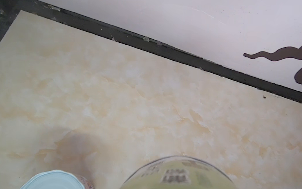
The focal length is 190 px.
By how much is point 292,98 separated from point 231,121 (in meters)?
0.17

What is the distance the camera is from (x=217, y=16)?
1.072ft

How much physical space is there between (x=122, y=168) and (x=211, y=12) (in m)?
0.27

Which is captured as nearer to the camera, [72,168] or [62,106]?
[72,168]

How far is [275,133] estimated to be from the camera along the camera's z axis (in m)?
0.34

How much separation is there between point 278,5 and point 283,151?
0.758ft

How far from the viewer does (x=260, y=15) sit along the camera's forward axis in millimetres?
303

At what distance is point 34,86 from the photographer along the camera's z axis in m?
0.33

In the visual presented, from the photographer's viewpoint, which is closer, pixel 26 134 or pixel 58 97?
pixel 26 134

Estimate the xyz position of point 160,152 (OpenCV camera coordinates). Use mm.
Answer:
(17, 87, 306)

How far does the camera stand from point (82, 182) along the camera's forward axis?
0.24 meters

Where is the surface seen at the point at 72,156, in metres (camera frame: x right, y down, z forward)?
(-0.111, 0.086, 0.293)

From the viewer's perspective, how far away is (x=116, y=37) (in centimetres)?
39.4

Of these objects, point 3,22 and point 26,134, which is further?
point 3,22

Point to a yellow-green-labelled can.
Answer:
(184, 185)

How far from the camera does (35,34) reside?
0.37 meters

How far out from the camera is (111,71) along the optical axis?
0.35 metres

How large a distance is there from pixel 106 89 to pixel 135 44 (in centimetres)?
10.8
